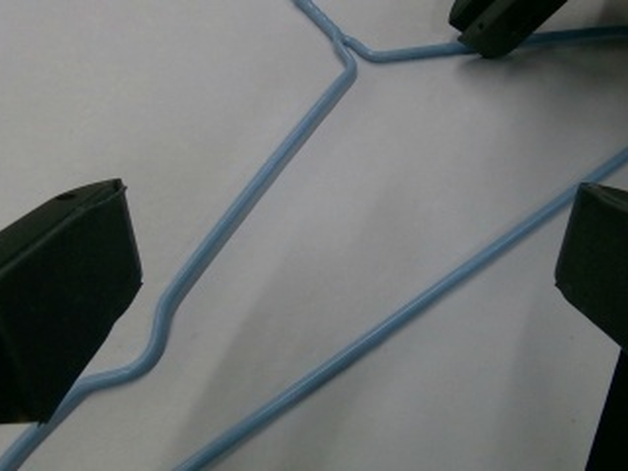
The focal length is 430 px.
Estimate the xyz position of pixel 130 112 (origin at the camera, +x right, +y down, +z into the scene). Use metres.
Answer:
(-0.078, -0.052, 0.182)

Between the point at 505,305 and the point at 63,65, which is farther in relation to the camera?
the point at 63,65

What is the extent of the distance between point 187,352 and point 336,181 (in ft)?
0.275

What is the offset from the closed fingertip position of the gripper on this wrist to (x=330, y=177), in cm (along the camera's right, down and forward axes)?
(0.0, -1.9, 6.3)

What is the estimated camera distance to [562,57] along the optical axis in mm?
198

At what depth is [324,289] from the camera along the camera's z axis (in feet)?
0.500

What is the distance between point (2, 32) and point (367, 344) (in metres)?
0.216

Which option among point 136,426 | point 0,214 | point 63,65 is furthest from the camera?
point 63,65

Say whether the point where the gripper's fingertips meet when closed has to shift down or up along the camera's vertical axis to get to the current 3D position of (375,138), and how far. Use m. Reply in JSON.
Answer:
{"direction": "up", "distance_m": 0.036}

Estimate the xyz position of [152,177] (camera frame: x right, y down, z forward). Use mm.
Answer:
(-64, -23, 170)

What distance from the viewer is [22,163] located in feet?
0.563

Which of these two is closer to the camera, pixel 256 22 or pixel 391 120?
pixel 391 120

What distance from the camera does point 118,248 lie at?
82mm

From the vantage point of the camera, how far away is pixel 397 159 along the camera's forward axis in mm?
174

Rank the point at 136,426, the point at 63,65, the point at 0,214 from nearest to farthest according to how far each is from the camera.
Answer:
the point at 136,426, the point at 0,214, the point at 63,65

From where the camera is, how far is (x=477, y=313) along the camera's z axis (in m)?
0.150

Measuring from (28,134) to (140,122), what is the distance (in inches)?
1.78

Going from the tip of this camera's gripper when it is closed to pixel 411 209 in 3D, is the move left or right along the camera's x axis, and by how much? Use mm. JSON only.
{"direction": "right", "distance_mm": 31}

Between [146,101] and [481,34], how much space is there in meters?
0.147

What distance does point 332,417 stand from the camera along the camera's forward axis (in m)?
0.136

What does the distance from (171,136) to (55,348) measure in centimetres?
12.7

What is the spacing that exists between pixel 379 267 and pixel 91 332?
4.06 inches

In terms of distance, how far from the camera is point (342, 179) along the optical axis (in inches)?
6.71

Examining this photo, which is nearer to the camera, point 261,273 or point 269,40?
point 261,273

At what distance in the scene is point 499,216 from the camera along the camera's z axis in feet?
0.541

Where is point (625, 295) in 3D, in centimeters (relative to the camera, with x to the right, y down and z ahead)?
(5.5, 1.1, 7.3)

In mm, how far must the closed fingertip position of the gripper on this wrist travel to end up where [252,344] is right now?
62
